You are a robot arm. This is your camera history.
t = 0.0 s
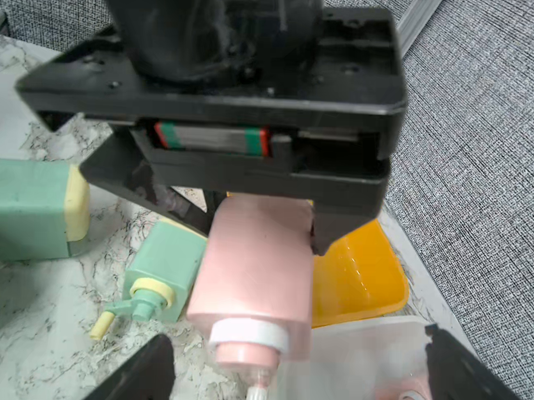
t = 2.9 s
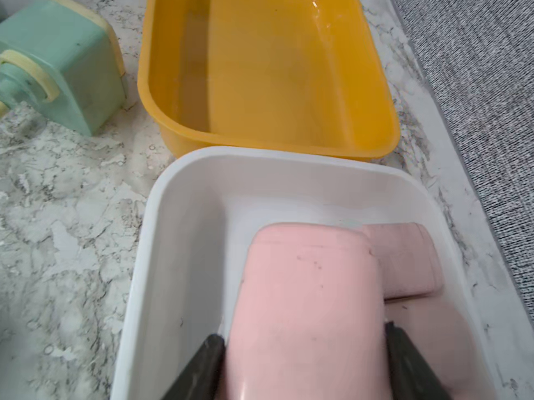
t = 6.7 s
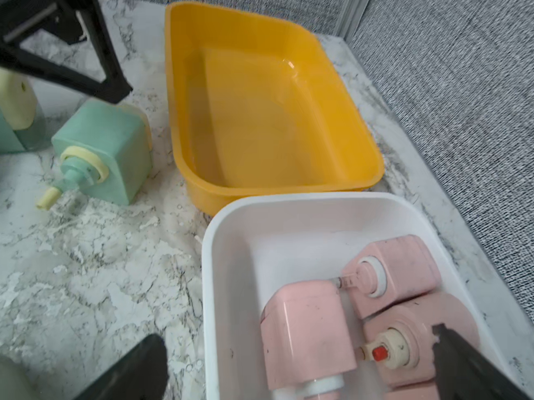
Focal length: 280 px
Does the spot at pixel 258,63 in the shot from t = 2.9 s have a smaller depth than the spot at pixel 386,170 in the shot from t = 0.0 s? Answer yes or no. no
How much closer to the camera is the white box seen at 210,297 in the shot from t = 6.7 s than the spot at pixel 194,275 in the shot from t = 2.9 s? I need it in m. 0.035
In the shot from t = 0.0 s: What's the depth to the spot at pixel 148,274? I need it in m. 0.243
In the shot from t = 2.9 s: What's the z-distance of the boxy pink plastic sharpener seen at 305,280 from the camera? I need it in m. 0.085
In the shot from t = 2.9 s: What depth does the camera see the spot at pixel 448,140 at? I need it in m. 0.413
